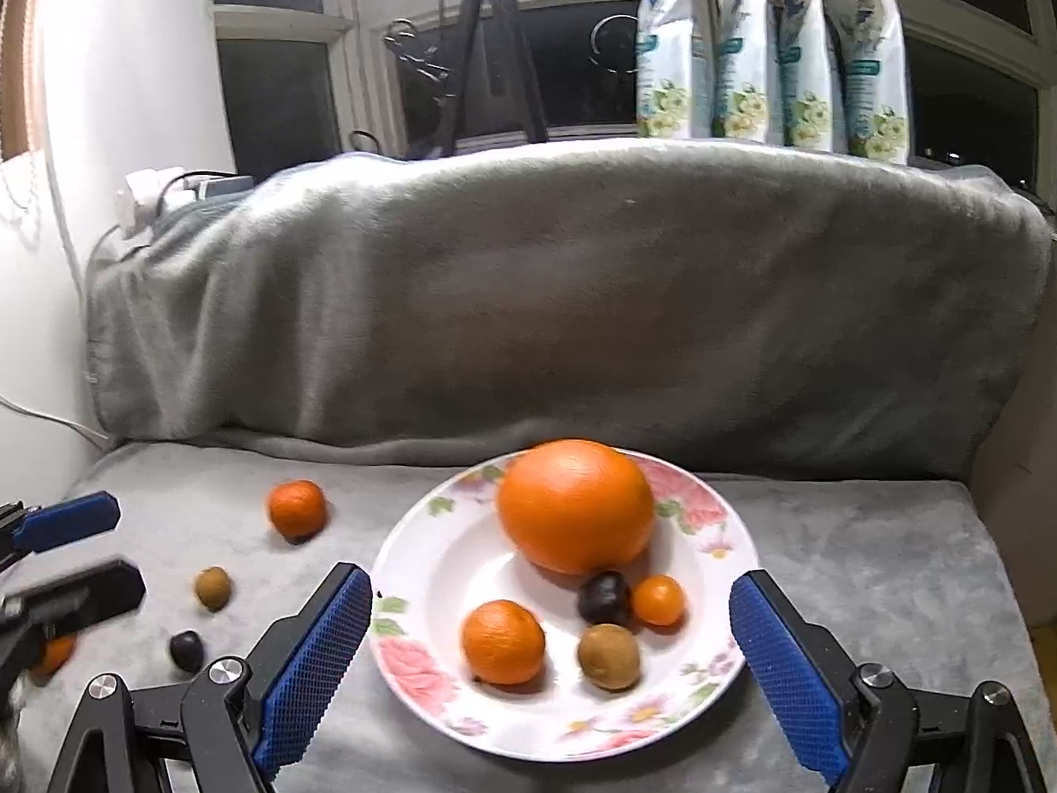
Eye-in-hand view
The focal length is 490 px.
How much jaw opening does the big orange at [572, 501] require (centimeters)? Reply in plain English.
It measures about 7.1 centimeters.
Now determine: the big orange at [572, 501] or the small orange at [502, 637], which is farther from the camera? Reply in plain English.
I think the big orange.
